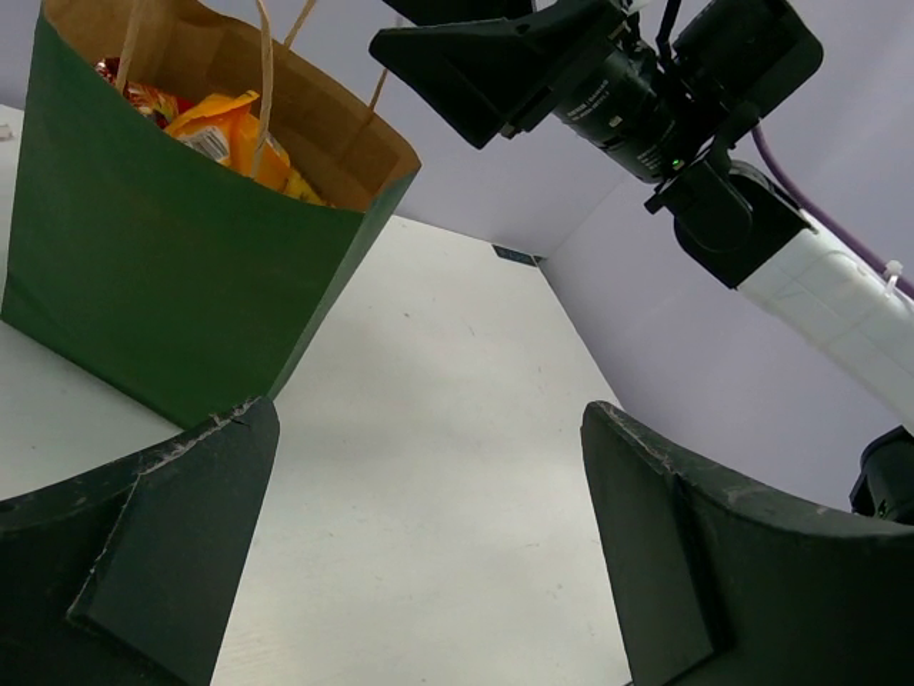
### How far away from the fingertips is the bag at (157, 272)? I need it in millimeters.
~289 mm.

